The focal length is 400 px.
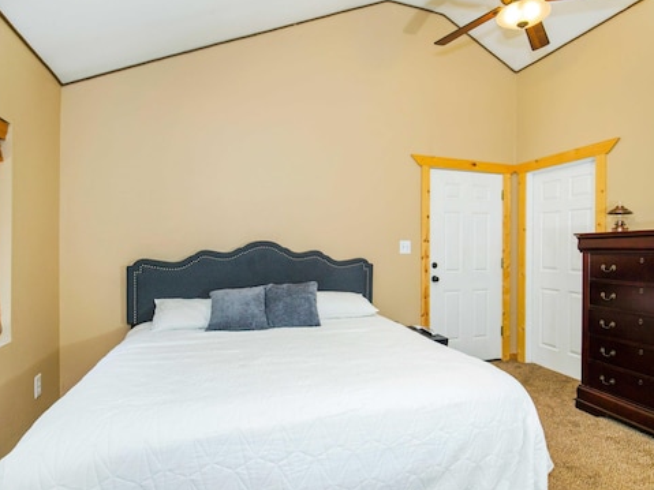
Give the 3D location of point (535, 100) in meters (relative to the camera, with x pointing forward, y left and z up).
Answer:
(3.70, -2.00, 1.38)

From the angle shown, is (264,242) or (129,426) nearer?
(129,426)

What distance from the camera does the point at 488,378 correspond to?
5.20ft

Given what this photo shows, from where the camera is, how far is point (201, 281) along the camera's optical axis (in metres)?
3.06

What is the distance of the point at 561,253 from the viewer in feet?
11.3

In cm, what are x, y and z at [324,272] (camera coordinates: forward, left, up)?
(328, 1, -23)

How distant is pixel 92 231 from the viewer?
3.02 metres

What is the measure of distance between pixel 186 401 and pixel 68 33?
2.29 metres

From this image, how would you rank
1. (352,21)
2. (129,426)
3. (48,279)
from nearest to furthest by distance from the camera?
(129,426) → (48,279) → (352,21)

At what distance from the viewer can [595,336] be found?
103 inches

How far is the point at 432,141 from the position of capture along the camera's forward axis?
12.0ft

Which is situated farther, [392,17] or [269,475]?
[392,17]

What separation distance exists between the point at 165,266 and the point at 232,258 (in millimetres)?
470

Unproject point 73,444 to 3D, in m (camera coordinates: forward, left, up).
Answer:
(1.20, 0.72, -0.57)

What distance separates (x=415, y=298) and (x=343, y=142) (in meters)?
1.53

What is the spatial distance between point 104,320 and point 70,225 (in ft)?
2.33

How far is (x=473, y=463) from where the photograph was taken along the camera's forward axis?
145cm

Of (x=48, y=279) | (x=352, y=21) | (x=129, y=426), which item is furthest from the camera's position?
(x=352, y=21)

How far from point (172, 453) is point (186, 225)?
213 centimetres

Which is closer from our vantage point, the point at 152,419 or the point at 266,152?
the point at 152,419

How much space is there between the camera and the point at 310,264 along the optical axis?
3.26 meters

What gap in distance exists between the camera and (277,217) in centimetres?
328

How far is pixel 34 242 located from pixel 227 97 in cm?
164
